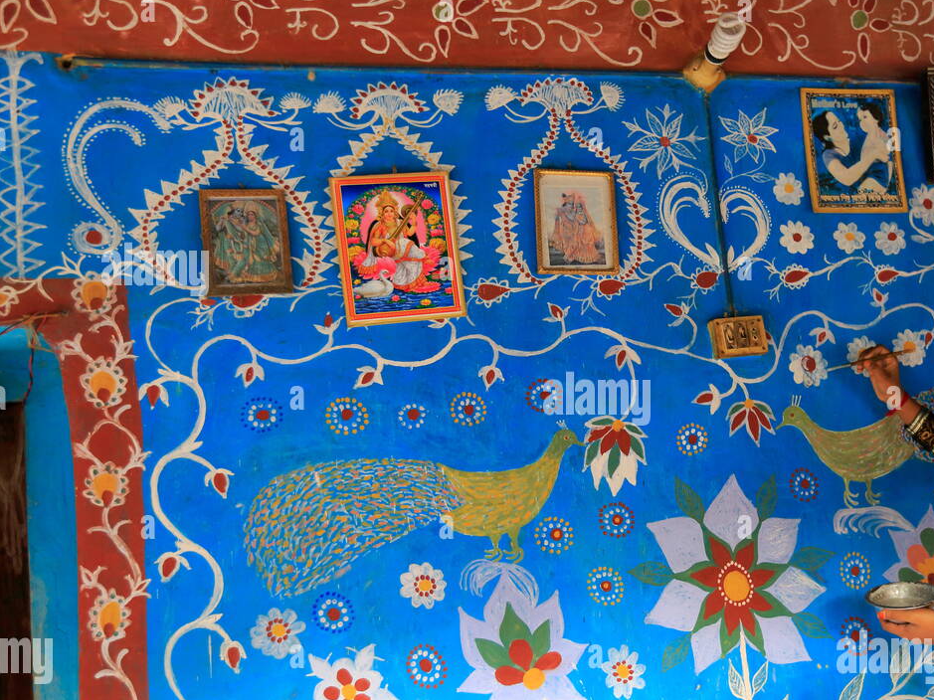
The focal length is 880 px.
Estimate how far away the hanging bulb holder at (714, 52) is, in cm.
201.2
